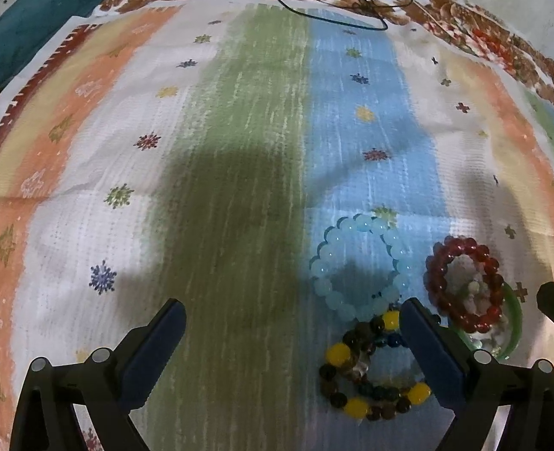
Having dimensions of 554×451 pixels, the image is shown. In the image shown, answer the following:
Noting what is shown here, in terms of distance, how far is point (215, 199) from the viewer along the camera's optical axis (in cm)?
17.1

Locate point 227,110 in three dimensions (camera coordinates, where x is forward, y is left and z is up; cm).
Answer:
(20.6, 4.3, 9.7)

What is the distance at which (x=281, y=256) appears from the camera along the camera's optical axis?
0.521 feet

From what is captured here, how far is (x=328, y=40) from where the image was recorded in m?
0.28

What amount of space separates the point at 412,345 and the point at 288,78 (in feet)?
0.80

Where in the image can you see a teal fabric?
(10, 43)

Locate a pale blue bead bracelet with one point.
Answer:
(358, 264)

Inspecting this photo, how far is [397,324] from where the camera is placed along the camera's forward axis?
14.0 cm

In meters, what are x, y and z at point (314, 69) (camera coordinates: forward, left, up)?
(0.242, -0.038, 0.165)

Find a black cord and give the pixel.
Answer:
[331, 10]

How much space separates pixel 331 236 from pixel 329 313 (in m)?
0.05

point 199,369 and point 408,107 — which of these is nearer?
point 199,369

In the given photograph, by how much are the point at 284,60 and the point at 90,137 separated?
0.21 m

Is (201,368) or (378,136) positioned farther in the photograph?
(378,136)

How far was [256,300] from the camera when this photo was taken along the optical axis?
146 millimetres

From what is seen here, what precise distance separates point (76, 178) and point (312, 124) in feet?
0.67

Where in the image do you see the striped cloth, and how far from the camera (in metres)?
(75, 186), 0.166 metres

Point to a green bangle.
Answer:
[515,327]

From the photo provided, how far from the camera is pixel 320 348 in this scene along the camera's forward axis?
13.6 centimetres

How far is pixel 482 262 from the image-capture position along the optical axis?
0.15m

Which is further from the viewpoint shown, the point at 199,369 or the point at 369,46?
the point at 369,46

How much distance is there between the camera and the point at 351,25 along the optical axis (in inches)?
12.12

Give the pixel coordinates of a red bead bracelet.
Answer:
(463, 285)
